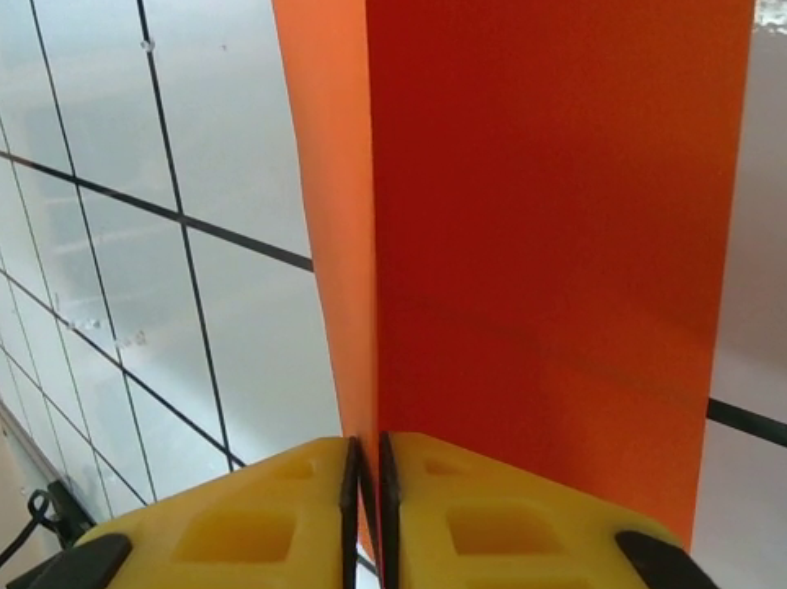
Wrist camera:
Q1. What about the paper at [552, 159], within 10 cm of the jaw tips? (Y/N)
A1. Y

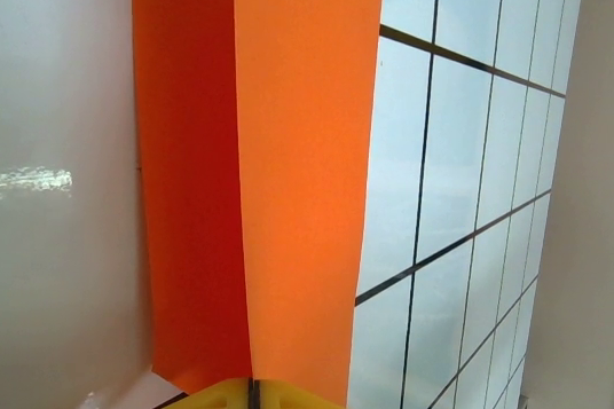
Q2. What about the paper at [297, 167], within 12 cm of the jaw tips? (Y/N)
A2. Y

